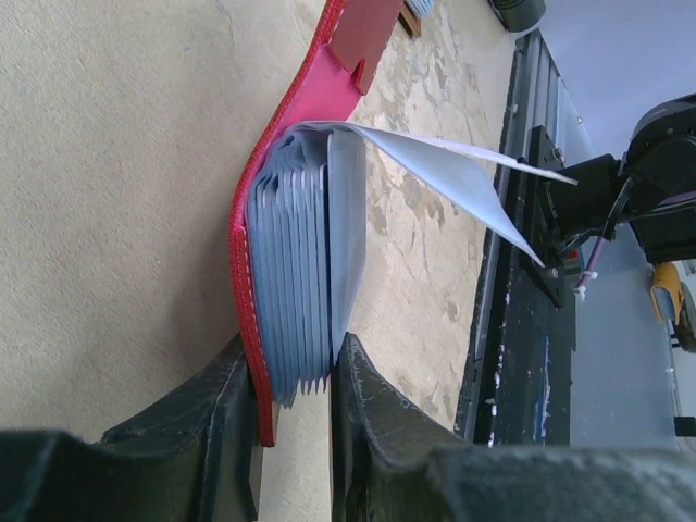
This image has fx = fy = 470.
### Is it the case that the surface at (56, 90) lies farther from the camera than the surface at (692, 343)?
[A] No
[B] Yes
A

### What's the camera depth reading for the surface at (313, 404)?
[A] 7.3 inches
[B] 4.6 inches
A

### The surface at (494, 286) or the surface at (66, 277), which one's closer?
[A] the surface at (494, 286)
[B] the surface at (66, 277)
B

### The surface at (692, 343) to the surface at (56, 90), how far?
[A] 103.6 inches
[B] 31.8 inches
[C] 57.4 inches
A

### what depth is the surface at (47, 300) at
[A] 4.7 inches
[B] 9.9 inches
A

